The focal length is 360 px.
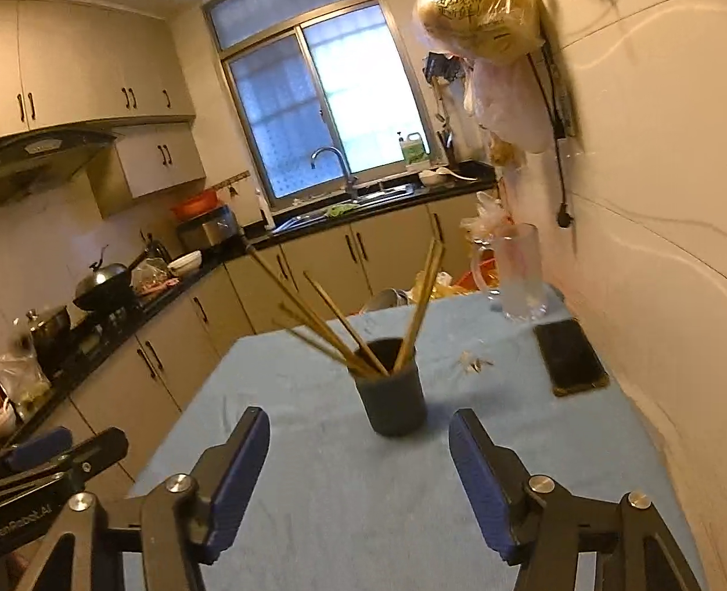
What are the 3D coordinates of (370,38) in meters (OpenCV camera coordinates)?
(0.052, -1.605, 1.806)

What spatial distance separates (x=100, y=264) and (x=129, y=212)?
2.133ft

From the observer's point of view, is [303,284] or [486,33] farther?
[303,284]

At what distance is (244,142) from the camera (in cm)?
209.3

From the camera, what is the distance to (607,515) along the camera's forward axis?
6.5 cm

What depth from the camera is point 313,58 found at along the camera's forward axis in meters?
1.89

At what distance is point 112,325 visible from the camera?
116.9 centimetres

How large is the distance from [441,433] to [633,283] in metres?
0.41

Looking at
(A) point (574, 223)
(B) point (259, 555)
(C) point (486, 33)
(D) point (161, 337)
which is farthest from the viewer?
(D) point (161, 337)

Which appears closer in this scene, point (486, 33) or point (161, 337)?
point (486, 33)

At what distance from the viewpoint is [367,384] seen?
15.21 inches

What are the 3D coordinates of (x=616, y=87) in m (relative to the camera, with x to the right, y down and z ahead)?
(0.356, -0.302, 0.345)

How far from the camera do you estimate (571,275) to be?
78.3cm

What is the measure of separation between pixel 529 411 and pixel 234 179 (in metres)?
2.25

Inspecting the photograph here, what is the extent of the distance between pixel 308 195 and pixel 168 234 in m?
0.96

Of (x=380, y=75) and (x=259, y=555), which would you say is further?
(x=380, y=75)

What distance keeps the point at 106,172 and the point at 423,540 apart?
6.688 feet

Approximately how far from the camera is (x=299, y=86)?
2.00 meters

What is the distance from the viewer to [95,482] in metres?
0.78

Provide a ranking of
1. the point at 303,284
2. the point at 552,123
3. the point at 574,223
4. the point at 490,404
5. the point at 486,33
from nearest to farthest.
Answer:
the point at 490,404
the point at 486,33
the point at 552,123
the point at 574,223
the point at 303,284

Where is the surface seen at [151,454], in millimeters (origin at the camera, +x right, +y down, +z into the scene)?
(-785, 575, 1053)

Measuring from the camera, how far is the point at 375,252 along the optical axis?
65.82 inches

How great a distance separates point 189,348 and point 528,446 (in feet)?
4.74
